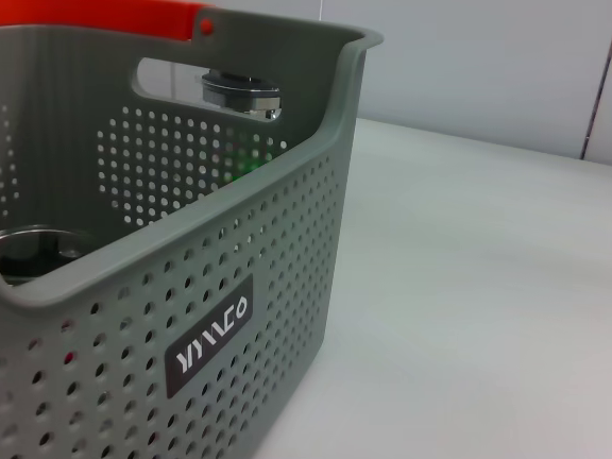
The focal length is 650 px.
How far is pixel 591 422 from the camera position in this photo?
1.194 feet

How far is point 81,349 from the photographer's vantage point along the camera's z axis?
17.6cm

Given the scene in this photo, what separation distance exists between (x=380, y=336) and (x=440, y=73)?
536mm

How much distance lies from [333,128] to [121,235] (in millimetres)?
232

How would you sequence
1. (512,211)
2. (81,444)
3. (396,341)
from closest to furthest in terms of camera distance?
(81,444) < (396,341) < (512,211)

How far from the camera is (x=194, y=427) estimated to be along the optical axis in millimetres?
242

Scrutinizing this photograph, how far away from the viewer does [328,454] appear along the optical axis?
0.324m

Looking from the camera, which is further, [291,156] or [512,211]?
[512,211]

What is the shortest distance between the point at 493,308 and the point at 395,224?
144 mm

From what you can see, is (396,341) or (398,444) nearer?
(398,444)

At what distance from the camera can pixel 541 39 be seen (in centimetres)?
80.2

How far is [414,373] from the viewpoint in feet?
1.277

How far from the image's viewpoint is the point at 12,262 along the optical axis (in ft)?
1.305

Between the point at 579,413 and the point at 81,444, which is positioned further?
the point at 579,413

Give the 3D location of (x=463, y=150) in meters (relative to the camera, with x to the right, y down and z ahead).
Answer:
(0.196, -0.098, 0.810)

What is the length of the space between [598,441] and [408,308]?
0.480 ft

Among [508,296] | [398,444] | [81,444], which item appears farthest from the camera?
[508,296]

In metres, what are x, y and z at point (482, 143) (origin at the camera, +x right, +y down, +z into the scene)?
(0.228, -0.110, 0.842)

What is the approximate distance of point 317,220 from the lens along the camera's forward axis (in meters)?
0.318

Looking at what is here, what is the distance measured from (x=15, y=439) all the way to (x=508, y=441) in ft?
0.859

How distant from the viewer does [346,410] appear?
0.354 m

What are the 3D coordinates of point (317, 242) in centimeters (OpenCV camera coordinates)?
(0.6, 0.7, 32.7)

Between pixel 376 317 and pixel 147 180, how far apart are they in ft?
0.601
